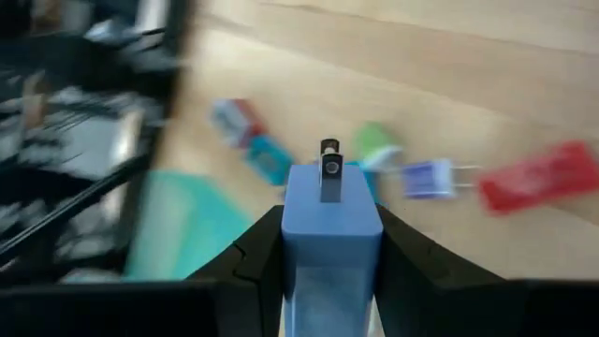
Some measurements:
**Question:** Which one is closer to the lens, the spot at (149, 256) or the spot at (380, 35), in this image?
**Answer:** the spot at (380, 35)

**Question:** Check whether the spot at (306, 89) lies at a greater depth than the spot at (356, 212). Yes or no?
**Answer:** yes

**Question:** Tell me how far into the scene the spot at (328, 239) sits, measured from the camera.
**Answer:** approximately 7.8 centimeters

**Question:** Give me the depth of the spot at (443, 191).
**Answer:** approximately 21.2 centimeters

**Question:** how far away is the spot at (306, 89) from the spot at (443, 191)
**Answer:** approximately 18.3 centimeters

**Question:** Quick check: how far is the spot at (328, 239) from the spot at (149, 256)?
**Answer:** approximately 58.5 centimeters

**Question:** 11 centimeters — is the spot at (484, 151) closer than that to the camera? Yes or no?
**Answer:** no

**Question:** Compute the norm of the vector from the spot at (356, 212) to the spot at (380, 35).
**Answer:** approximately 24.1 centimeters

